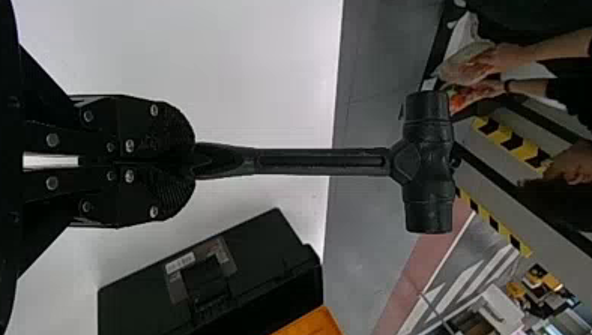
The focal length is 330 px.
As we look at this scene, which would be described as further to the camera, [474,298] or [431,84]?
[474,298]

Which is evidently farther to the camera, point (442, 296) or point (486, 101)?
point (442, 296)

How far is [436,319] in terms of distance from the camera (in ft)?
19.777

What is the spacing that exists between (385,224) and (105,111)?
281.5cm

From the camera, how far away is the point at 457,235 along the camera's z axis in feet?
12.650

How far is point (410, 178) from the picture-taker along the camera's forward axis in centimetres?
16.9

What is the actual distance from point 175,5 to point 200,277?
1.269ft

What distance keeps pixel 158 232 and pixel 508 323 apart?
24.762ft

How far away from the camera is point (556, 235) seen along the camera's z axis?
2.032 metres

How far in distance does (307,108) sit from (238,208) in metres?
0.212

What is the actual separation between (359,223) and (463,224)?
1844 mm

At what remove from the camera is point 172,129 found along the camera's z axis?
0.521 feet

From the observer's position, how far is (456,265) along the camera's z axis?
462.4 cm

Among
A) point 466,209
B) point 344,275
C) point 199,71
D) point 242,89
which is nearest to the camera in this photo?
point 199,71

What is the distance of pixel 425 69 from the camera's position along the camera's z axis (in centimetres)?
173.5

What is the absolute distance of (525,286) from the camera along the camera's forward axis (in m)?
6.498

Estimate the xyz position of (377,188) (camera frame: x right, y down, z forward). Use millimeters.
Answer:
(584, 150, 2334)

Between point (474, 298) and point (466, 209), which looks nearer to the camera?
point (466, 209)

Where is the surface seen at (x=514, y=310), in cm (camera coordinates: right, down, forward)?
(406.0, 265.7, 605.7)

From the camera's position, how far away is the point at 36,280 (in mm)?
464

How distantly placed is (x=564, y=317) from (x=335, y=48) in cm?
835.1

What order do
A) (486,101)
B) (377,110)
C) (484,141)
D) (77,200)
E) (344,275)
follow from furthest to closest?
(344,275), (484,141), (486,101), (377,110), (77,200)

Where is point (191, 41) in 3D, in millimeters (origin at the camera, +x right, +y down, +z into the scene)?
(-116, -140, 357)
